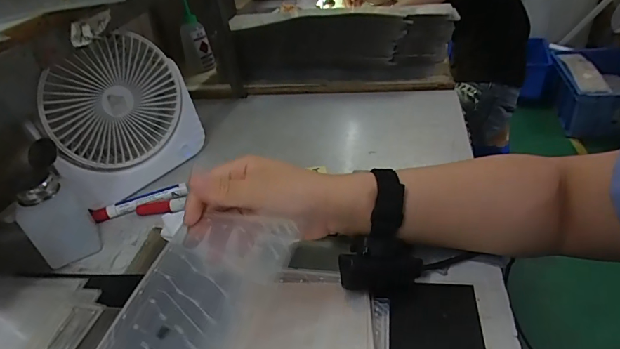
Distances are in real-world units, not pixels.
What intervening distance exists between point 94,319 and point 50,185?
154 mm

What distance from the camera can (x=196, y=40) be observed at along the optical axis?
843 millimetres

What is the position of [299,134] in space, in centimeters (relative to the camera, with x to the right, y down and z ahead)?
(-1.6, -6.4, 62.7)

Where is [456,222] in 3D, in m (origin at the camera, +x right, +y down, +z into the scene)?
(0.131, 0.042, 0.347)

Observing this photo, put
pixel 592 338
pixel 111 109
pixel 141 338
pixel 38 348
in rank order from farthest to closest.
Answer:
pixel 592 338 > pixel 111 109 > pixel 38 348 > pixel 141 338

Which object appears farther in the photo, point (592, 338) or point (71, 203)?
point (592, 338)

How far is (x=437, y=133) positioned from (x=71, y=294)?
48.6 cm

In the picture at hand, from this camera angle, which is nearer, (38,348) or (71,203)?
(38,348)

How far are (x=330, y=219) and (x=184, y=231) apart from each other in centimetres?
12.1

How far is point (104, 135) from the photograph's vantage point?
49.2 cm

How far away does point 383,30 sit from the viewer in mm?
697

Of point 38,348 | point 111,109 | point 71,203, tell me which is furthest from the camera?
point 111,109

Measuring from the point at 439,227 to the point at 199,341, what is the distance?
22.0cm

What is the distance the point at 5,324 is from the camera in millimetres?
354

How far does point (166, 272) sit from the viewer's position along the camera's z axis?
0.293 meters

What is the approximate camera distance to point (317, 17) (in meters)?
0.735

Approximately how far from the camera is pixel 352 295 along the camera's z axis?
1.147 feet

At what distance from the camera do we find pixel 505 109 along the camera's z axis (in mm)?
1148

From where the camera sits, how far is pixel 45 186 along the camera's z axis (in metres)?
0.410

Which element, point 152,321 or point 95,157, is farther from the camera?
point 95,157

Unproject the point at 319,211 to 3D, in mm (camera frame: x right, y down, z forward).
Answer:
(8, 30, 329)

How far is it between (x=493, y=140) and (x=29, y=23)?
1.186 metres

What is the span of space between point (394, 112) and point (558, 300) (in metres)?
0.444
